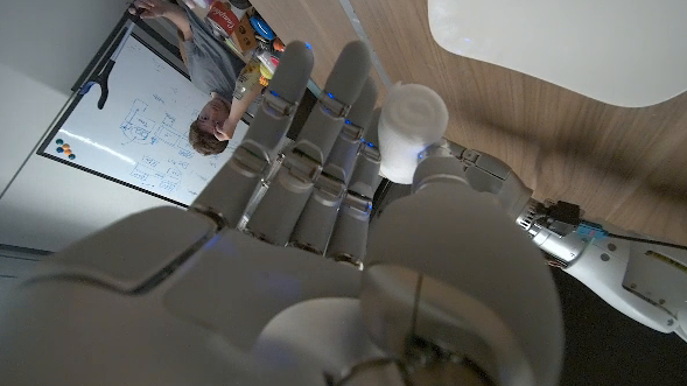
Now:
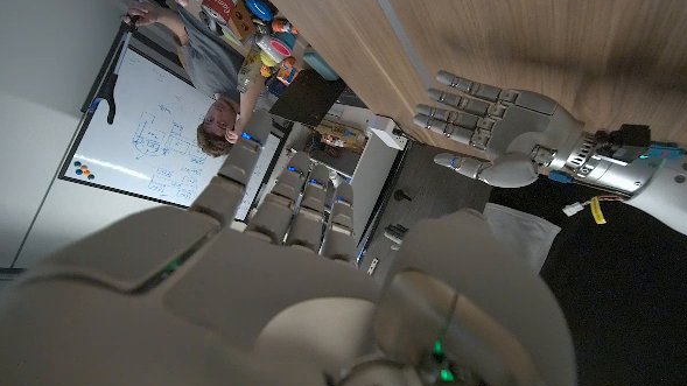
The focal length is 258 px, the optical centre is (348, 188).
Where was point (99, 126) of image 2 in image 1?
[88, 109]
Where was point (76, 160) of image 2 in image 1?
[58, 137]
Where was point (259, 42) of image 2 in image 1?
[259, 55]
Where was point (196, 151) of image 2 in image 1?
[185, 144]
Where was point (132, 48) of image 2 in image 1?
[134, 35]
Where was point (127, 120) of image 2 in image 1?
[118, 106]
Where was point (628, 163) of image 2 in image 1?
[562, 236]
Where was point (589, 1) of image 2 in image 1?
[540, 96]
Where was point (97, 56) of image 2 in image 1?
[96, 37]
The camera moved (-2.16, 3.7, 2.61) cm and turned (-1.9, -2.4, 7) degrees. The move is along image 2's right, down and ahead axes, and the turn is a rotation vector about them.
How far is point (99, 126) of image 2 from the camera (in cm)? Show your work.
Same point in image 1: (88, 109)
Lens distortion: small
Corrected for the turn = (88, 109) rotated by (1.9, 2.4, -7) degrees = (99, 134)
Shift in y = 134 - 126 = 8 px, too small to triangulate
Depth ~ 145.1 cm
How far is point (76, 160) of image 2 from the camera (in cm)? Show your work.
Same point in image 1: (58, 137)
Lens distortion: small
Corrected for the turn = (58, 137) rotated by (1.9, 2.4, -7) degrees = (76, 164)
Shift in y = 164 - 160 = 4 px, too small to triangulate
Depth ~ 142.9 cm
